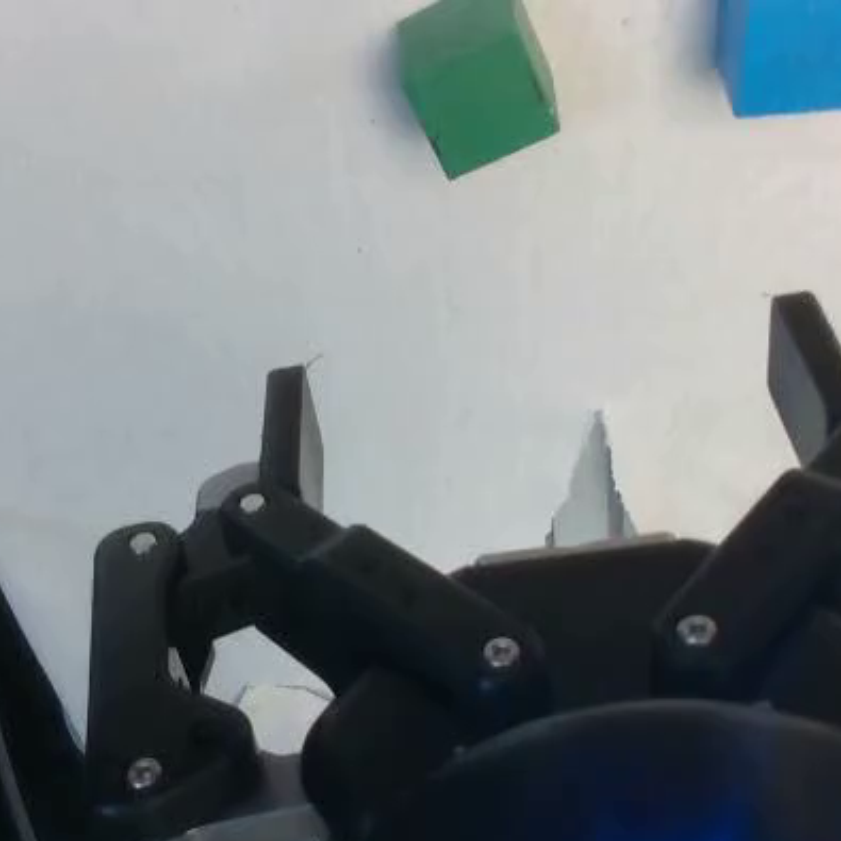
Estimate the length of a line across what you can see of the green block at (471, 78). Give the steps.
True size ~ 5.3 cm
Edge pixels: (412, 104), (540, 49)
Size in the image = sqrt((540 - 412)**2 + (104 - 49)**2) = 139 px
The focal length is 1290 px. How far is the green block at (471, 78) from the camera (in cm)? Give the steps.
Distance = focal length * true size / size in the image = 1290 * 5.3 / 139 = 49.2 cm
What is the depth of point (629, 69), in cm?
54.9
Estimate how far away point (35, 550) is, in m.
0.788
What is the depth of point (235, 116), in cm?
57.2
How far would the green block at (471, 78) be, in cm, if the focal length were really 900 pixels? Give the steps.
Distance = focal length * true size / size in the image = 900 * 5.3 / 139 = 34.3 cm
